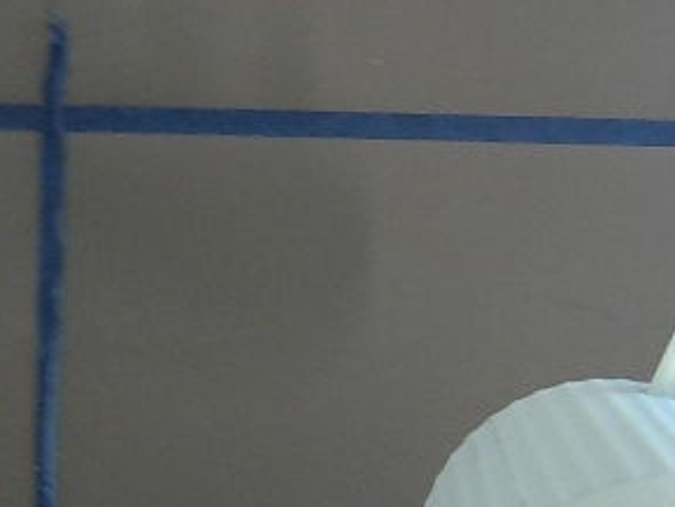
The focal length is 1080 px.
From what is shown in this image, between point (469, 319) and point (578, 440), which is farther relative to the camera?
point (469, 319)

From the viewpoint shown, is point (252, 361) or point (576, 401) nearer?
point (576, 401)

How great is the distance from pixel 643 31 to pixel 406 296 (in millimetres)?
132

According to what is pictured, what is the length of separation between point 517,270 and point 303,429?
9.6 cm

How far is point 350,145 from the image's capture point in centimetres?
39.7

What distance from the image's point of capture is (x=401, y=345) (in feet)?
1.283

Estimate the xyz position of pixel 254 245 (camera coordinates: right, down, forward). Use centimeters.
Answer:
(-3.0, -0.3, 39.5)

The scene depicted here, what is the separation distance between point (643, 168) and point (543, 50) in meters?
0.057

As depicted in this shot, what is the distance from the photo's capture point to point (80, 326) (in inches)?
15.58

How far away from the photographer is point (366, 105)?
15.65 inches

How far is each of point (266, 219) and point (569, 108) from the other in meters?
0.118

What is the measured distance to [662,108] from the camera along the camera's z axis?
393mm

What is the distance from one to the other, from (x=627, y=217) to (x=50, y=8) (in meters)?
0.225

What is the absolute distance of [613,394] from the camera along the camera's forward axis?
20.3 cm

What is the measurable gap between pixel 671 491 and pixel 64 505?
27.6cm

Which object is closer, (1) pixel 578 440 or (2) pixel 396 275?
(1) pixel 578 440

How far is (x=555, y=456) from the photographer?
0.184 meters

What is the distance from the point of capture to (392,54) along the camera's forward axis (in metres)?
0.398

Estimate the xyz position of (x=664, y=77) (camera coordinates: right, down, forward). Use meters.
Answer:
(0.120, -0.065, 0.394)

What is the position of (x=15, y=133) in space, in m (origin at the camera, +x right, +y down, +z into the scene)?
(-0.117, -0.044, 0.401)

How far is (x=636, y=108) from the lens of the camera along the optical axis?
15.50 inches
